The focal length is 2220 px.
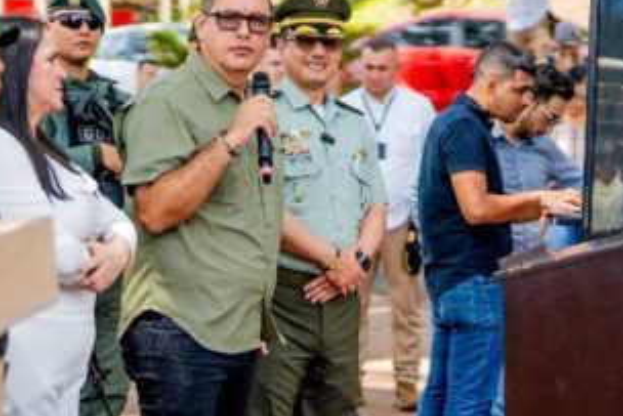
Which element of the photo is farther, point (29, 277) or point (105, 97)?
point (105, 97)

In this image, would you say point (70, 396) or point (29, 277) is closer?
point (29, 277)

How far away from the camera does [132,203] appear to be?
6.70m

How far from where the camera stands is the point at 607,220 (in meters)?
8.12

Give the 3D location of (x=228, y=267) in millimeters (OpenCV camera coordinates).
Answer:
(-248, 178, 6649)

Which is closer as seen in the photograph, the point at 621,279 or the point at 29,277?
the point at 29,277

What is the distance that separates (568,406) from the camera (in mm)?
6878

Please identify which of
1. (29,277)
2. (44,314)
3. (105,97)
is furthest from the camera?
(105,97)

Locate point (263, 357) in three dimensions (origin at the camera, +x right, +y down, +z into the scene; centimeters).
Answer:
(-16, 49, 727)

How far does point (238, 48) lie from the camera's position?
22.0 ft

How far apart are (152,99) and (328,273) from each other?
1.07 meters

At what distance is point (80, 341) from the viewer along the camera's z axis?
5.75 m

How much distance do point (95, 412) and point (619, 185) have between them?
2.20m

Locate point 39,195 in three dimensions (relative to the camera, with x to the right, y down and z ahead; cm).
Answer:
(-70, -3, 573)

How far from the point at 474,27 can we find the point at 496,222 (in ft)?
58.9

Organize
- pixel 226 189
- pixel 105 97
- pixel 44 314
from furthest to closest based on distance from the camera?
pixel 105 97, pixel 226 189, pixel 44 314

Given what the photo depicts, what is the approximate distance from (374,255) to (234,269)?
1.23m

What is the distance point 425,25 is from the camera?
87.7ft

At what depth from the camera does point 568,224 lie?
11.2 m

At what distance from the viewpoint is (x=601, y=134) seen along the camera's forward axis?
26.6 feet

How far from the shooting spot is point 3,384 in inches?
183

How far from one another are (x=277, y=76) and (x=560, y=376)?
7.52 feet

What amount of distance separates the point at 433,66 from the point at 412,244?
594 inches
